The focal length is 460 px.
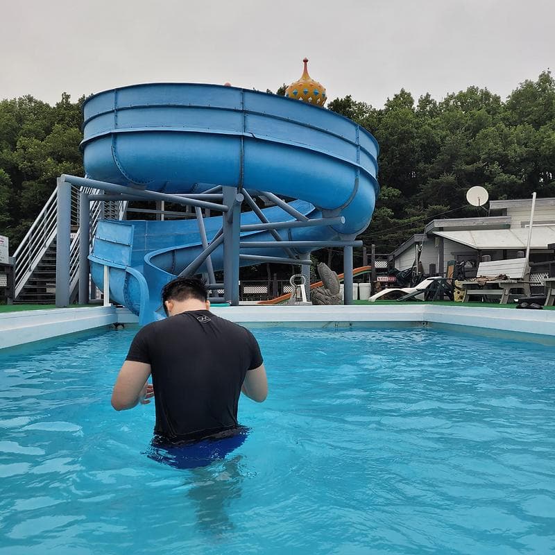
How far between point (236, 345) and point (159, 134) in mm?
7108

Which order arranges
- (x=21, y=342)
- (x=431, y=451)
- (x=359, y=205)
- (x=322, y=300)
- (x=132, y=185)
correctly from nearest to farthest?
(x=431, y=451) < (x=21, y=342) < (x=132, y=185) < (x=359, y=205) < (x=322, y=300)

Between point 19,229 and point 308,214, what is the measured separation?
73.3 ft

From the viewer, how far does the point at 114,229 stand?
10.5 metres

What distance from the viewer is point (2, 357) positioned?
584 cm

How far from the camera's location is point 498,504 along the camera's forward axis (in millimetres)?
1961

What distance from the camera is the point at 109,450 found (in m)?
2.71

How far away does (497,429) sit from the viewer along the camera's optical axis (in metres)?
3.06

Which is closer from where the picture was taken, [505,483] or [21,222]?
[505,483]

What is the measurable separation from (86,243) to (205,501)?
10.3 metres

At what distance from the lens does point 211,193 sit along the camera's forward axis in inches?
511

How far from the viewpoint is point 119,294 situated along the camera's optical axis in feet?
32.7

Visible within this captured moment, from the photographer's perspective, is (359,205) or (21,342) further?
(359,205)

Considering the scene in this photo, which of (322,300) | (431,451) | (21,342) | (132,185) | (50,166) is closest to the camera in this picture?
(431,451)

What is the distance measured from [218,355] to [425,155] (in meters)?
38.4

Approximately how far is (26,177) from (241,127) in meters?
28.5

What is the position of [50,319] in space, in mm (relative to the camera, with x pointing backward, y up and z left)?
(-7293, -661, 3579)

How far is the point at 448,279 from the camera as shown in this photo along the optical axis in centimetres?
1700

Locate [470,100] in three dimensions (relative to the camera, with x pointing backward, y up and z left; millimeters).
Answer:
(-44781, 17076, -18686)

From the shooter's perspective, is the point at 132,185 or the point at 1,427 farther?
the point at 132,185

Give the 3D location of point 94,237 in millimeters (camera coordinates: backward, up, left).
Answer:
(-10922, 941, 4312)

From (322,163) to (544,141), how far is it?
31.6m

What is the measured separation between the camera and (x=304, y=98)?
1095 centimetres
